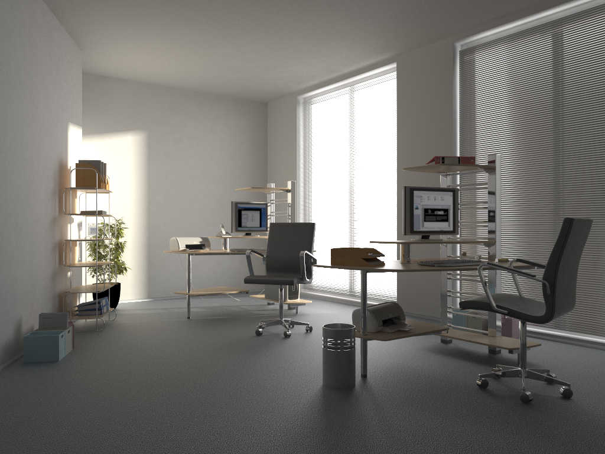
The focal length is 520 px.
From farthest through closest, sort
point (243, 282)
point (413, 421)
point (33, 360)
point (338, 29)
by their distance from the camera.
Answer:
point (243, 282)
point (338, 29)
point (33, 360)
point (413, 421)

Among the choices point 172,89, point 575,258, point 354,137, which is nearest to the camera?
point 575,258

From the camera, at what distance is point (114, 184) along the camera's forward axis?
6.95m

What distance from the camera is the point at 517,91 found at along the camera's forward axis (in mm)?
4952

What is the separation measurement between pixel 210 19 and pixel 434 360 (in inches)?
146

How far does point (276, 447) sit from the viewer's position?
236 centimetres

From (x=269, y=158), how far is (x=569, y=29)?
477cm

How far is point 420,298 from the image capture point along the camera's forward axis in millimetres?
5817

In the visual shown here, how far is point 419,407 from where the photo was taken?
2.90m

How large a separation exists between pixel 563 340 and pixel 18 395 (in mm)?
4168

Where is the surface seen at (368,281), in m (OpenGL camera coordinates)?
(0.85, -0.71, -6.76)

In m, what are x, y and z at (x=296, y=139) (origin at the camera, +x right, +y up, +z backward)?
(-0.09, 1.29, -7.74)

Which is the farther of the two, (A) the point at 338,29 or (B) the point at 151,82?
(B) the point at 151,82

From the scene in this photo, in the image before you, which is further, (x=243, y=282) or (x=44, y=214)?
(x=243, y=282)

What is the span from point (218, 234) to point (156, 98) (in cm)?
246

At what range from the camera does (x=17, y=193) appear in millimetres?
4011

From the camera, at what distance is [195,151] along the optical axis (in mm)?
7641

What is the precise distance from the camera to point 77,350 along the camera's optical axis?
14.0 feet

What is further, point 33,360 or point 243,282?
point 243,282

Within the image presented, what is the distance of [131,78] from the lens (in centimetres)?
699

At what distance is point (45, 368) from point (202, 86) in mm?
4753

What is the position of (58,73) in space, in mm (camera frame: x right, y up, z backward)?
(-2355, 1483, -5050)

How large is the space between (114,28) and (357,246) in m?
3.74
